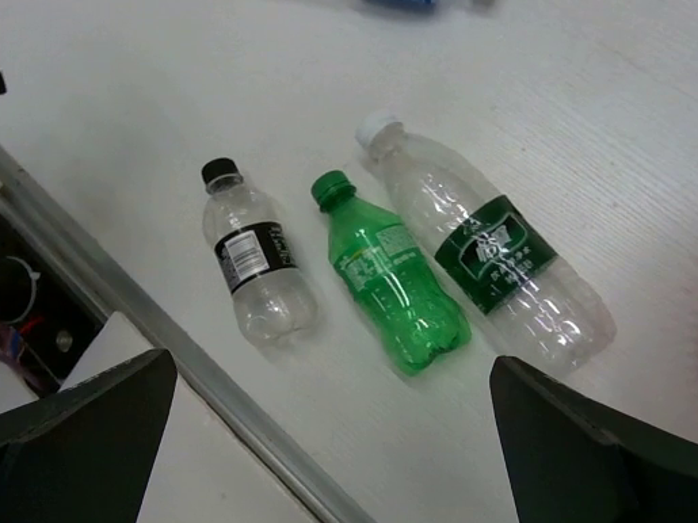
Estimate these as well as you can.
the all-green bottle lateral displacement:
right 0.029 m
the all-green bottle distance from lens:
0.367 m
